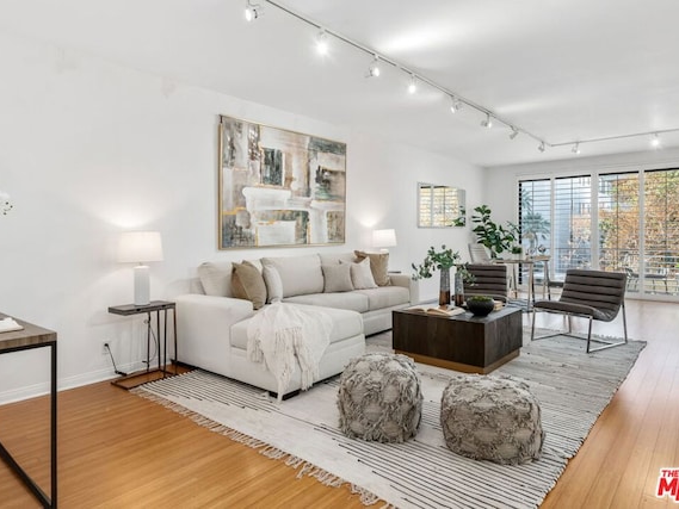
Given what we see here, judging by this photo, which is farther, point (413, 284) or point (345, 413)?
point (413, 284)

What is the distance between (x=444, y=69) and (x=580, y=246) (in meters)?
5.96

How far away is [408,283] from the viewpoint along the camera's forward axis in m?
5.64

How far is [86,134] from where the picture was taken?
3513 mm

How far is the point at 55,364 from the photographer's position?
186 centimetres

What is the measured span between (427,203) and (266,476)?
6176mm

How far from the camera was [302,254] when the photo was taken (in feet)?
17.8

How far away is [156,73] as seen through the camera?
12.8 ft

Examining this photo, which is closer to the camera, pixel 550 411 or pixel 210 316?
pixel 550 411

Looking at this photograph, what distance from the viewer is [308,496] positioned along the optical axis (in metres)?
1.99

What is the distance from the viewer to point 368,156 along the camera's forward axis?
6391 millimetres

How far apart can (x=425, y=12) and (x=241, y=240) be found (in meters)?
2.76

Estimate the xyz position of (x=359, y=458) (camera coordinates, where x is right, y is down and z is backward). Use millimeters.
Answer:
(102, 1035, -2313)

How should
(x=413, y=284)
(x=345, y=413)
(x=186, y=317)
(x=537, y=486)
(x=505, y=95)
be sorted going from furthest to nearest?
1. (x=413, y=284)
2. (x=505, y=95)
3. (x=186, y=317)
4. (x=345, y=413)
5. (x=537, y=486)

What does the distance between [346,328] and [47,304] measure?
2236 mm

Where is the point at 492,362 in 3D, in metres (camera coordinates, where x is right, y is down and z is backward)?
(1.23, 0.88, -3.71)

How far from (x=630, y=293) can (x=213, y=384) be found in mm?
7633

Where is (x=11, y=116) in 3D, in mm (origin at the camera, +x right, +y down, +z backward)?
(-2281, -962, -3127)

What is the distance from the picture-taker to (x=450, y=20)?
298cm

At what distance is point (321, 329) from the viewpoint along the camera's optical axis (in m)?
3.34

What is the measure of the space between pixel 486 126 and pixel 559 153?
3053mm

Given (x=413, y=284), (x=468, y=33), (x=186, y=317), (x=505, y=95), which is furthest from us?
(x=413, y=284)

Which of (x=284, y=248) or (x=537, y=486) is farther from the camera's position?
(x=284, y=248)
